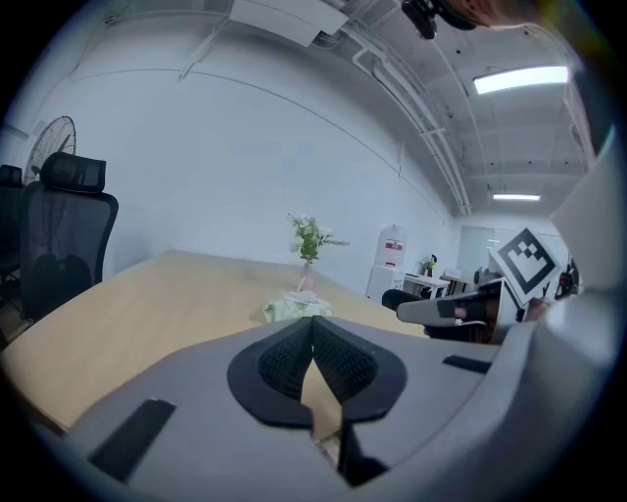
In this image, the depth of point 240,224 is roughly 928mm.
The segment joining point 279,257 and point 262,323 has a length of 778mm.
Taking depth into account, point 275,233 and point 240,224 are 257mm apart.
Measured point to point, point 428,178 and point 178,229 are 3750mm apart.
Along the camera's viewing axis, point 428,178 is 2335mm out.
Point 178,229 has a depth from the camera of 738mm.
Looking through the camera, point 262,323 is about 325mm away.
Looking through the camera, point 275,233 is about 1057mm away.
